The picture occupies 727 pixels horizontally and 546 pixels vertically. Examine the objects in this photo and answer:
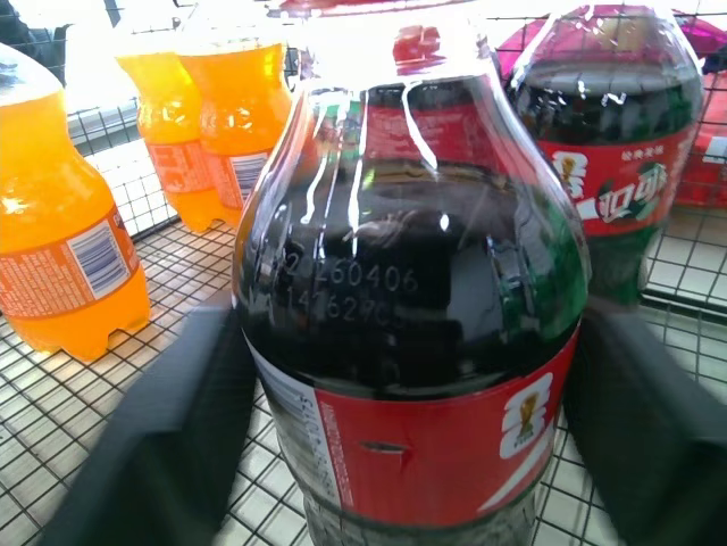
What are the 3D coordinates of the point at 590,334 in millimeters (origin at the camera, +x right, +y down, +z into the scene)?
(38, 10, 73)

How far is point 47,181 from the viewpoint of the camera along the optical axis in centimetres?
19.1

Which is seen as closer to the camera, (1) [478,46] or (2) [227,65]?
(1) [478,46]

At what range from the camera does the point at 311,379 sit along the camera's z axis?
62mm

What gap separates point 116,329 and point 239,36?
167mm

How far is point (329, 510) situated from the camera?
0.267ft

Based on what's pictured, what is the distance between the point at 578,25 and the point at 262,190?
0.13 m

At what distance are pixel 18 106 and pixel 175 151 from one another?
0.374 ft

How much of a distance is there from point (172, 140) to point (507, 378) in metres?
0.29

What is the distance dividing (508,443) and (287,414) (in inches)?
1.32

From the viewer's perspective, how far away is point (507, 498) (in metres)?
0.08

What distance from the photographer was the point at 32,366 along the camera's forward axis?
0.762 ft

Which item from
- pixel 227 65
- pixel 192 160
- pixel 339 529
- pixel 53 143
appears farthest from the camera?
pixel 192 160

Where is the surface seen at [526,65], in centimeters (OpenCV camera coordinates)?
(5.6, -6.9, 15.0)

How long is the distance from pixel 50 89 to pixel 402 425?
0.21 metres

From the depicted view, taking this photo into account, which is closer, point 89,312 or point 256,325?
point 256,325

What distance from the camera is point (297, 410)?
6.7 cm

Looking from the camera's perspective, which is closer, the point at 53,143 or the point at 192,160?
the point at 53,143

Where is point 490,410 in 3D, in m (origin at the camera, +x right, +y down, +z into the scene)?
(0.018, 0.019, 0.061)

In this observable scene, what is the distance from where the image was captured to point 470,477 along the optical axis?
69 mm

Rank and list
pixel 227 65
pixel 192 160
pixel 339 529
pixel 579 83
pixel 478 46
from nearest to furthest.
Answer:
pixel 478 46
pixel 339 529
pixel 579 83
pixel 227 65
pixel 192 160

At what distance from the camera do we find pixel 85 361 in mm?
231

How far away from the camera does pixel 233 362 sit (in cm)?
7.2
